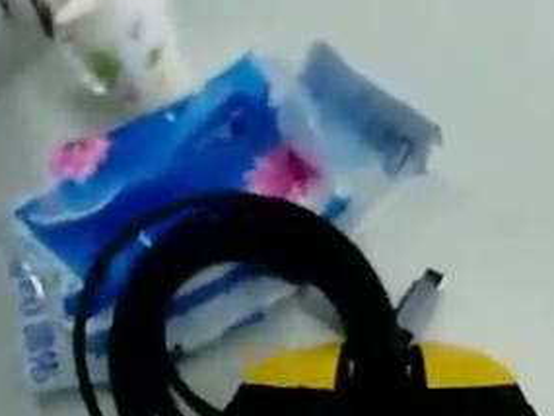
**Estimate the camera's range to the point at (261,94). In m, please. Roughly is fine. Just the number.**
0.16

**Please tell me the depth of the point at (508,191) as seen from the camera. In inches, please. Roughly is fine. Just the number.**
6

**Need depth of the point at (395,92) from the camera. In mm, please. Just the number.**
199

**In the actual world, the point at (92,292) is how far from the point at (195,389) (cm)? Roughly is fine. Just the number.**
6

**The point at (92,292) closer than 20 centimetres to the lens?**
Yes.

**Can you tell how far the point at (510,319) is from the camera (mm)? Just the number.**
119

